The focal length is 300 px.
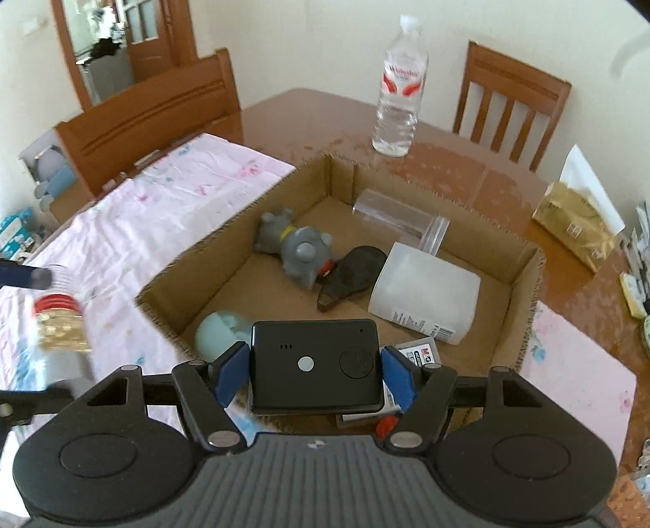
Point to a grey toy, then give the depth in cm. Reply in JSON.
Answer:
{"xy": [297, 247], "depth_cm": 26.0}

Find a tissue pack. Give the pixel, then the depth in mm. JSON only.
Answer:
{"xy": [575, 222], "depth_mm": 316}

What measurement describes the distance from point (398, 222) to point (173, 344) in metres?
0.216

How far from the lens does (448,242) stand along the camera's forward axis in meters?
0.307

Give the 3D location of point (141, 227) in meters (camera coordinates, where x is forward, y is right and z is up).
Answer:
(0.349, -0.237, 0.050)

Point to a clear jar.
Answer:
(396,220)

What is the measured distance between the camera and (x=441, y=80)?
39.06 inches

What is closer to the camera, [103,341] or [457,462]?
[457,462]

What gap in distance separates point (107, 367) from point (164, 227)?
7.29 inches

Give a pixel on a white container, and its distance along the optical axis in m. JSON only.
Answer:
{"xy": [425, 296], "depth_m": 0.231}

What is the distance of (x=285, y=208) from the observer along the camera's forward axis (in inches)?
11.26

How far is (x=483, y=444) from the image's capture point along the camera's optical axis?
0.161 feet

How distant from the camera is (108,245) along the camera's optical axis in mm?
331

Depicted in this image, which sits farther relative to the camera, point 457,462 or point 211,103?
point 211,103

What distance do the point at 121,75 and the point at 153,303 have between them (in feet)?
9.074

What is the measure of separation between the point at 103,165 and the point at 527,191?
0.752m

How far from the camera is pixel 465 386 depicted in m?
0.083

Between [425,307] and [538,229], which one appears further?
[538,229]

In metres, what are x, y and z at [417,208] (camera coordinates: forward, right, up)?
(0.300, 0.093, 0.057)

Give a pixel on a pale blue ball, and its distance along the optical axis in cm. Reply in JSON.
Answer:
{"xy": [220, 332], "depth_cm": 22.9}

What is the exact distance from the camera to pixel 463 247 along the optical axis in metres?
0.298

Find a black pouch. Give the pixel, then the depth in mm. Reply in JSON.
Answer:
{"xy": [355, 267], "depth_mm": 277}

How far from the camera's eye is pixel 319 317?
259 millimetres
